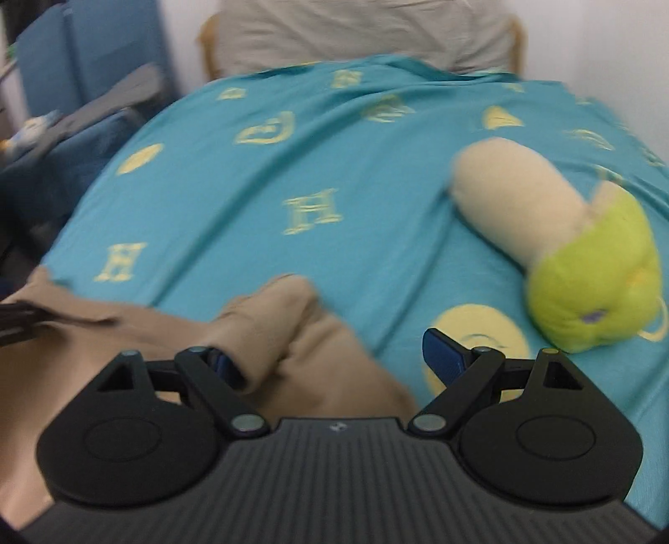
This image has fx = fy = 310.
Q1. What's the camera depth reading for the spot at pixel (550, 190)?
A1. Close to 16.4 centimetres.

Q2. Judge whether the garment at pixel (268, 335) lies more than 7 centimetres away from the camera. (yes/no)
A2. Yes

Q3. depth from camera for the spot at pixel (114, 457)
A3. Approximately 3.7 centimetres.

Q4. Estimate the real-world distance between the spot at pixel (178, 416) and the garment at pixel (268, 335).
A4. About 7.1 centimetres apart.

Q5. Looking at this photo, is the spot at pixel (178, 416) farther from the camera than the spot at pixel (510, 37)? (yes/no)
A5. No

